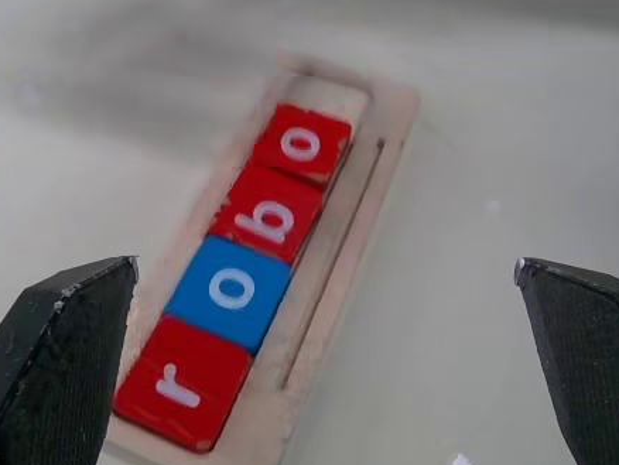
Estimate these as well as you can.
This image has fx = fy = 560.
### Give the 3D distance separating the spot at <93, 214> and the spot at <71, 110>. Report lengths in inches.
2.0 in

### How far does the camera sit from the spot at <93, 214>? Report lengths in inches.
7.7 in

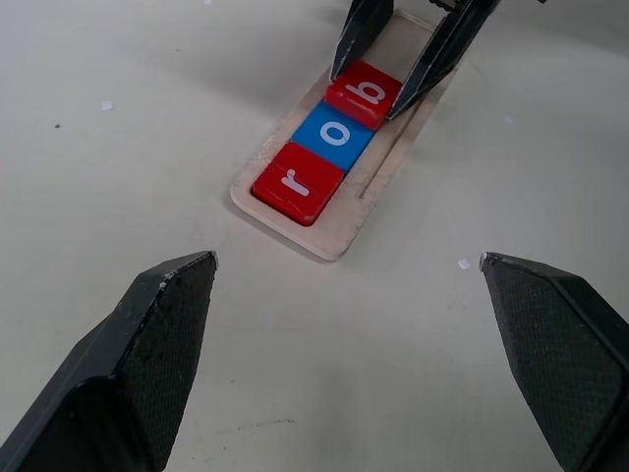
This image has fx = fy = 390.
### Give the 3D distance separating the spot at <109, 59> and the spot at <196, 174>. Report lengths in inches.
3.3 in

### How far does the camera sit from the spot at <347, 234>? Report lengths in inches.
6.8 in

